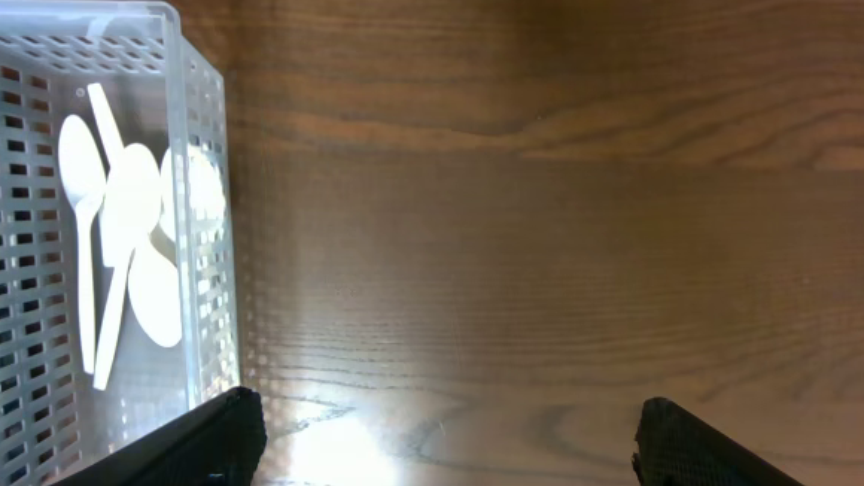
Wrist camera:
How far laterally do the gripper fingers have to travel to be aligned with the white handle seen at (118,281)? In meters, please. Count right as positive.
-0.22
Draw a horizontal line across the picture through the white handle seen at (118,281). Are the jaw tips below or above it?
Below.
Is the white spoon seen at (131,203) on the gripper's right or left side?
left
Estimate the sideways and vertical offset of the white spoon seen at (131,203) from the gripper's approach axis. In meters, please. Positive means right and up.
-0.20, -0.03
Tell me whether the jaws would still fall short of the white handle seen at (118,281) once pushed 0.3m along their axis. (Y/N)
N.
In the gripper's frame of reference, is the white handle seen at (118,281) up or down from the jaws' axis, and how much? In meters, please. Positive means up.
-0.08
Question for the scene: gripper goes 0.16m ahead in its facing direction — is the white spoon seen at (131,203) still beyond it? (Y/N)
Y.
